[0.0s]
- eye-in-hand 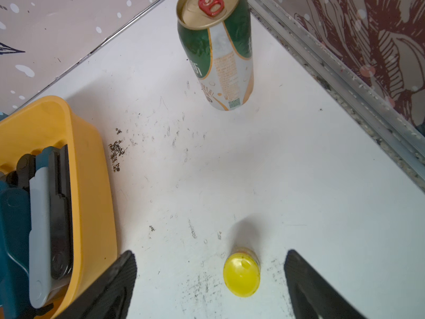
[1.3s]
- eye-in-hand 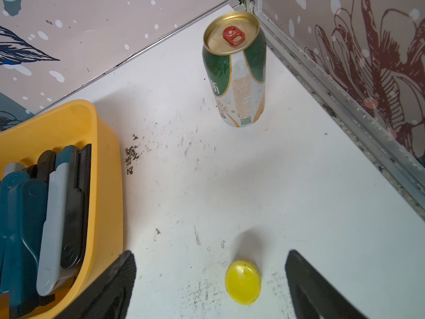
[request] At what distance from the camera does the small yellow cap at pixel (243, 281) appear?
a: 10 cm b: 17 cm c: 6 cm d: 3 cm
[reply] b
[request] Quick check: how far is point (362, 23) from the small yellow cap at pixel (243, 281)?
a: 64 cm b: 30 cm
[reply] b
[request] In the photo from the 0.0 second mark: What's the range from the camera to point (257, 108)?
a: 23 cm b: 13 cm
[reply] a
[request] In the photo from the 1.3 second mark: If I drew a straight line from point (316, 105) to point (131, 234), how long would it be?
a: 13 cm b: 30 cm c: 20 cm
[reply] b
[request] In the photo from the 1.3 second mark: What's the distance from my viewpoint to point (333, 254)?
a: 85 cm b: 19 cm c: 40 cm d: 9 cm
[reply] b
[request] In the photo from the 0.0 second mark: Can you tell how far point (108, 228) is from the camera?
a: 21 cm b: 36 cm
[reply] a
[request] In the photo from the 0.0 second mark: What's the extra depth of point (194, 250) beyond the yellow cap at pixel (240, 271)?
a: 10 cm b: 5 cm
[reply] b
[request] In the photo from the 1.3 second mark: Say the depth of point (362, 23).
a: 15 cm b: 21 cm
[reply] b
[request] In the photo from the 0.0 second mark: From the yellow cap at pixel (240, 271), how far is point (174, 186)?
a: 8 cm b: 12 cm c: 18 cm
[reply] b
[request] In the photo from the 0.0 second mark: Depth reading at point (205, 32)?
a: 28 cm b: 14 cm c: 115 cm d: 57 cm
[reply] b
